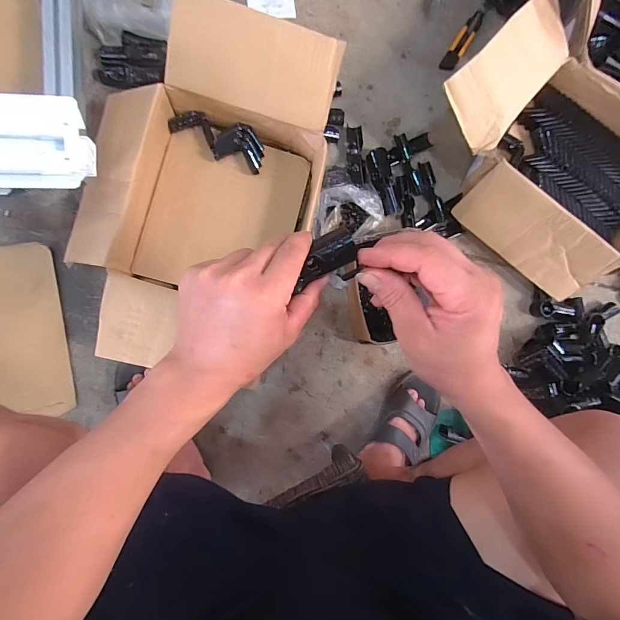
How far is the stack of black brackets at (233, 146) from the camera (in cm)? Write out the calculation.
Opposite edges: (214, 137), (264, 156)
Physical span across the line of sight ≈ 9.7 cm
Span in the image = √((264 − 214)² + (156 − 137)²) = 53 px
Focal length ≈ 360 px
Depth = focal length × physical span / span in the image = 360 × 9.7 / 53 = 65.9 cm
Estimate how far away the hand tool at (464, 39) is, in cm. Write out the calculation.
Opposite edges: (482, 9), (444, 70)
Physical span across the line of sight ≈ 15.8 cm
Span in the image = √((482 − 444)² + (70 − 9)²) = 72 px
Depth = focal length × physical span / span in the image = 360 × 15.8 / 72 = 79.0 cm
